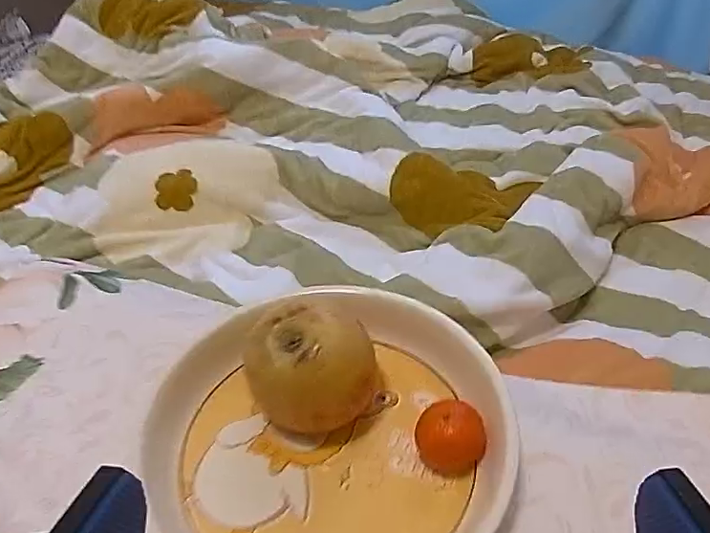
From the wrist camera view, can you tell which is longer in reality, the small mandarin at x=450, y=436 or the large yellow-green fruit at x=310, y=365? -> the large yellow-green fruit
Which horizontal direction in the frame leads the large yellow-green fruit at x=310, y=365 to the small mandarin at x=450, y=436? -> right
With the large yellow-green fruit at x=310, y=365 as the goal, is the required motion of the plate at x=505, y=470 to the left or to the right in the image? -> left
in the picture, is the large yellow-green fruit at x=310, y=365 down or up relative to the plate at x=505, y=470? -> up
